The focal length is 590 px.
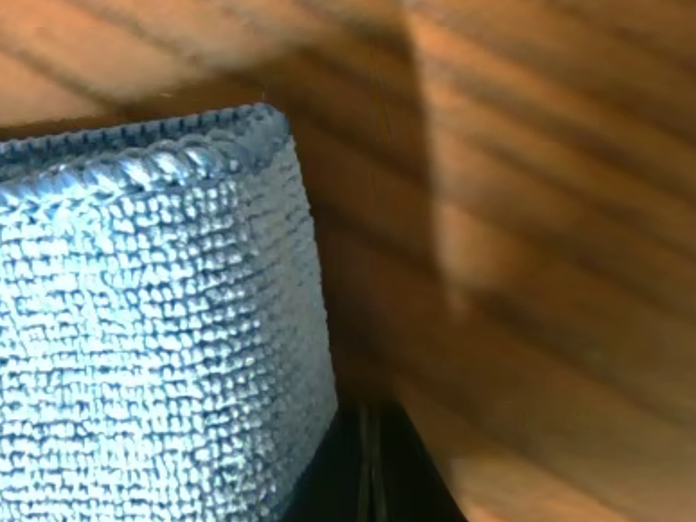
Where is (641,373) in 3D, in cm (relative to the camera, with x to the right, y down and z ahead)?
(4.3, 1.6, 8.5)

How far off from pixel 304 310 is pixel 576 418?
0.149 ft

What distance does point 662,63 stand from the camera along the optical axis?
0.225ft

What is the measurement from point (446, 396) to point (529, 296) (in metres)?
0.02

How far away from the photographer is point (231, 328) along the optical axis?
0.255 feet

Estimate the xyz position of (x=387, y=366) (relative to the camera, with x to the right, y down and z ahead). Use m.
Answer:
(0.006, 0.017, 0.095)

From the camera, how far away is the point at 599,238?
0.08m

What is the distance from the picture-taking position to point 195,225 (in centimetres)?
7.3

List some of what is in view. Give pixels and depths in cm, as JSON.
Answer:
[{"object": "cloth", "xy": [45, 360], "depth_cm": 8.5}]

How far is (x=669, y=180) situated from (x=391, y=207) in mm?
37

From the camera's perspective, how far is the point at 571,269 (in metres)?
0.08

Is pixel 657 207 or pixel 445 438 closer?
pixel 657 207

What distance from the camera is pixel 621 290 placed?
0.266 ft

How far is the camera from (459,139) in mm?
78

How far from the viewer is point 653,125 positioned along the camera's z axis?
0.07m

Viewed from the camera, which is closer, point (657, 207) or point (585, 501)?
point (657, 207)

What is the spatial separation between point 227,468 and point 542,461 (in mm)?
50
